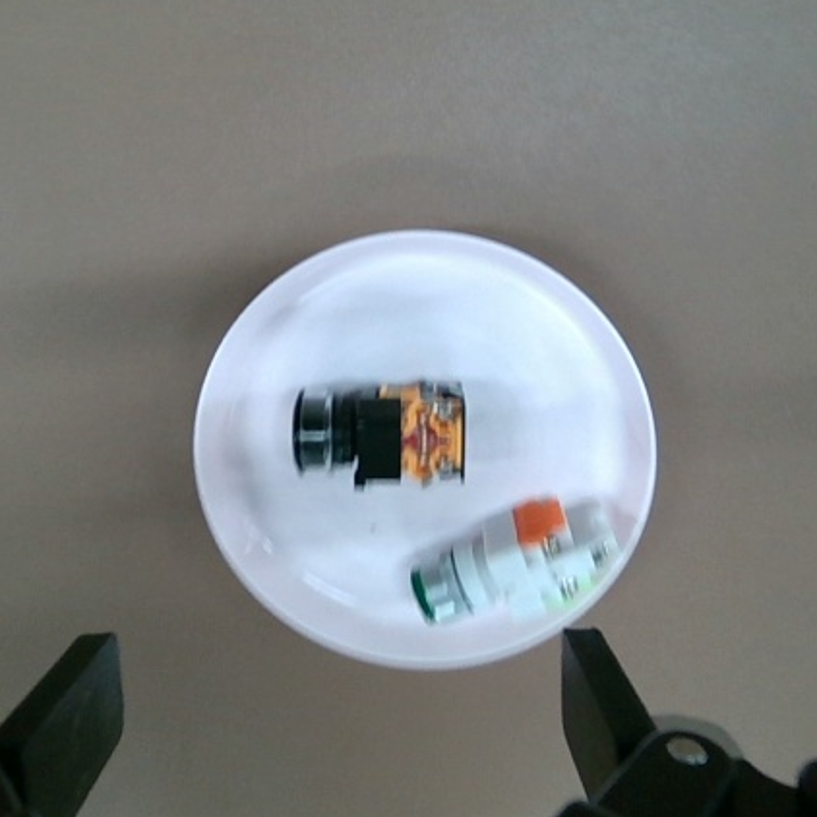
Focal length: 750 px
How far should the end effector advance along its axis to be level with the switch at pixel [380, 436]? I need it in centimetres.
12.7 cm.
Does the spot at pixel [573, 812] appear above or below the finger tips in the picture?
Below.
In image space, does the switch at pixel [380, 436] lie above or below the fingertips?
Above.
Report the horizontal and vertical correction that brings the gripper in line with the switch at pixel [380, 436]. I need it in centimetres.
Right: 0.8 cm, up: 2.0 cm.
